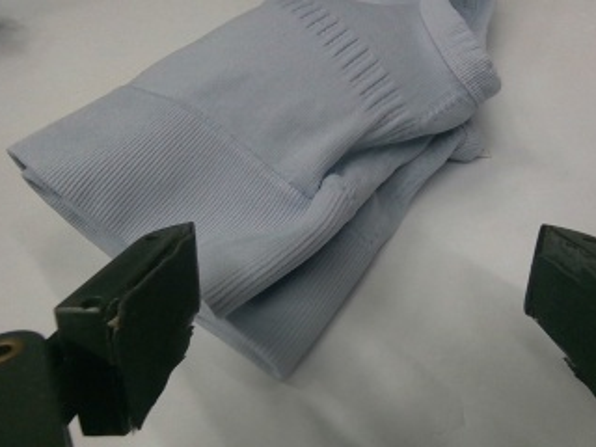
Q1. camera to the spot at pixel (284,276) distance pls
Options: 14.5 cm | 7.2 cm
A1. 14.5 cm

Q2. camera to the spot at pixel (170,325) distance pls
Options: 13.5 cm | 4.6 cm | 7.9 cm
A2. 7.9 cm

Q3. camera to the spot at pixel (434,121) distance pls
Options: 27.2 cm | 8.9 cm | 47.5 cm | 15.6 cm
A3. 15.6 cm

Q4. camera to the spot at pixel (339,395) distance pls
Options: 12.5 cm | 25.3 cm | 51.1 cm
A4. 12.5 cm

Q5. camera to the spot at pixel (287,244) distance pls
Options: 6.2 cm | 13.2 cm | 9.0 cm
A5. 13.2 cm

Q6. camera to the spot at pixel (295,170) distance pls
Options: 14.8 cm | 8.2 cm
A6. 14.8 cm

